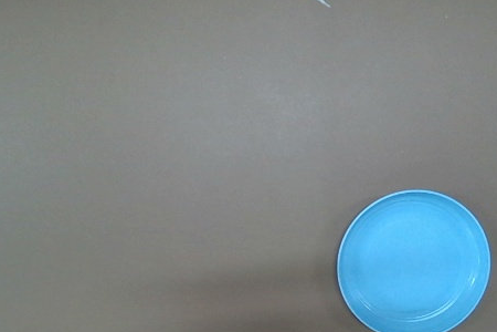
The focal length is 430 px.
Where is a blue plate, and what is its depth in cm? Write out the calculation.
Location: (414, 259)
Opposite edges: (337, 265), (489, 265)
Span in the image = 489 − 337 = 152 px
Physical span ≈ 19.7 cm
Depth = focal length × physical span / span in the image = 430 × 19.7 / 152 = 55.7 cm
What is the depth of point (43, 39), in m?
0.54
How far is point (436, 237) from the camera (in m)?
0.56
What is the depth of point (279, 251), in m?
0.57
